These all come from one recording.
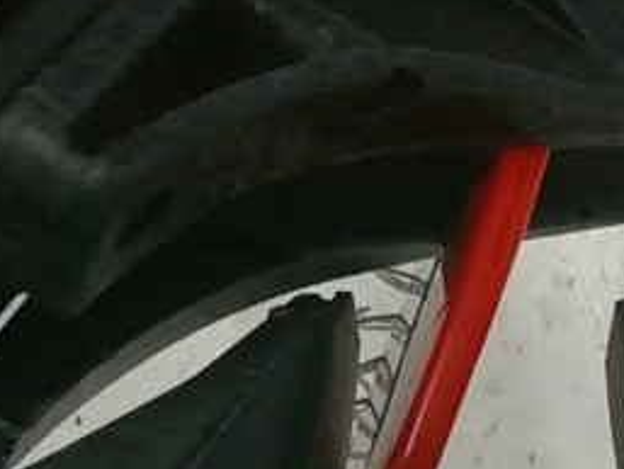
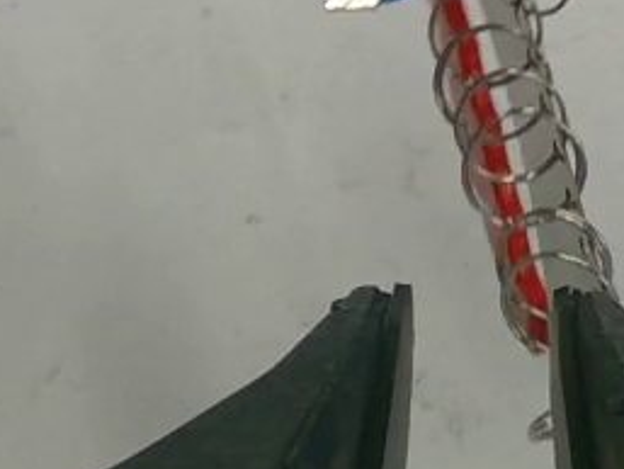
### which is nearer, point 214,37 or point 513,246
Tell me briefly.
It's point 513,246.

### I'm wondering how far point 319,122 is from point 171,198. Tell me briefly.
It's about 8.2 centimeters.

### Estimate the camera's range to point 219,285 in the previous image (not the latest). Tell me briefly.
Roughly 15.2 centimeters.

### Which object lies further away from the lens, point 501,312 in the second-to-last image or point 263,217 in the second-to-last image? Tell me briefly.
That's point 501,312 in the second-to-last image.

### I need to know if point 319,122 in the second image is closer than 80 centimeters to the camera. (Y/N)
Y

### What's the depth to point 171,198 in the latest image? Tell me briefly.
50.5 centimeters from the camera.

